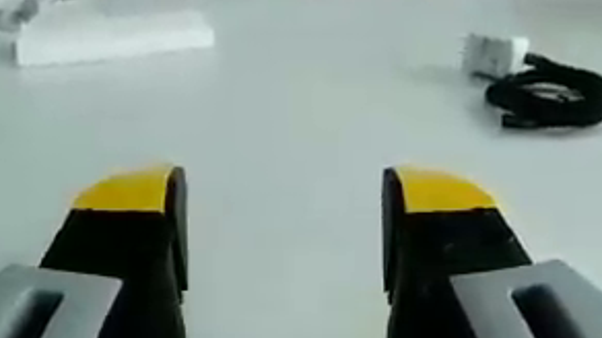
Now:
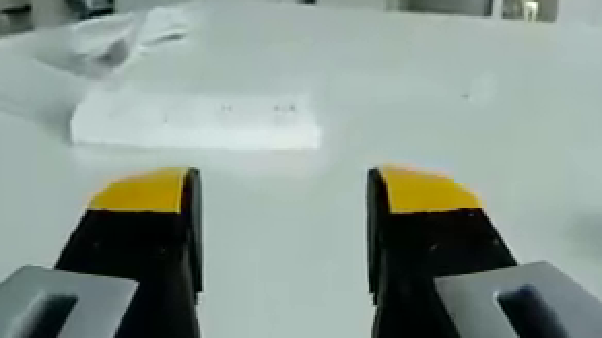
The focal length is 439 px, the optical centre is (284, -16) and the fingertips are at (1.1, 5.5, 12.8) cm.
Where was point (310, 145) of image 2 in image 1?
[204, 43]
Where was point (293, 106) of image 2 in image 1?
[190, 18]
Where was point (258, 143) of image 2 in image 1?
[163, 46]
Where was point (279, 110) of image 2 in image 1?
[179, 21]
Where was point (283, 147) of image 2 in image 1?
[186, 48]
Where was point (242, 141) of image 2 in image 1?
[152, 45]
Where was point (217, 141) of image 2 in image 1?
[135, 48]
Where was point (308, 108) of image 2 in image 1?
[202, 20]
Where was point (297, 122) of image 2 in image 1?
[193, 26]
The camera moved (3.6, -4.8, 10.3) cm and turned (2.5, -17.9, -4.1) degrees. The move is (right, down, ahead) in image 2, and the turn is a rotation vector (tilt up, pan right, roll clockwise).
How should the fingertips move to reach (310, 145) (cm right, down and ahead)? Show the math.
Same point in image 1: (204, 43)
Lens distortion: too large to triangulate
Depth by eye ≈ 33.8 cm
Right of the camera ≈ 2.1 cm
Down from the camera ≈ 13.0 cm
Offset = (right, down, depth) - fingertips = (2.1, 13.0, 33.8) - (1.1, 5.5, 12.8) = (1.0, 7.5, 21.0) cm
Between the fingers? no
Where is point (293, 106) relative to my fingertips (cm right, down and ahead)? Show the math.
Same point in image 1: (190, 18)
Lens distortion: small
Corrected for the turn = (190, 18) rotated by (-2.5, 17.9, 4.1) degrees = (326, 35)
Disparity in y = 35 - 106 = -71 px
Pixels from centre = 35 - (-16) = 51 px
Depth = (focal length × move down - pixels from centre × move ahead) / disparity = (439 × (-4.8) - 51 × 10.3) / (-71) = (-2107.2 - 525.3) / (-71) = -2632.5 / (-71) = 37.1 cm
Right of the camera ≈ 0.8 cm
Down from the camera ≈ 10.6 cm
Offset = (right, down, depth) - fingertips = (0.8, 10.6, 37.1) - (1.1, 5.5, 12.8) = (-0.3, 5.1, 24.3) cm
Between the fingers? no
